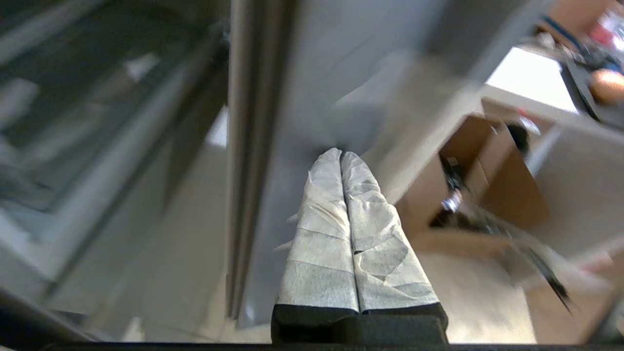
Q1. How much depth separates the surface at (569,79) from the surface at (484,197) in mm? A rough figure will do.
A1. 661 millimetres behind.

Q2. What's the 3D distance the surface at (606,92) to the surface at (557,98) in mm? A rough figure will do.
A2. The distance is about 122 millimetres.

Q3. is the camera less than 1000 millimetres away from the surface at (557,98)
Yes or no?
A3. yes

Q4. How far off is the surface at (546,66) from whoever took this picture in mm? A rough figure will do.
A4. Maybe 775 millimetres.

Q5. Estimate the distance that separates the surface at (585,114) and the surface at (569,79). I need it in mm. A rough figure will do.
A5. Looks like 108 millimetres.

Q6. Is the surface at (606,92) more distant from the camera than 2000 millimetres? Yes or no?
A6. no

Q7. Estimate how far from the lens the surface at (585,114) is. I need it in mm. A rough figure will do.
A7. About 675 millimetres.

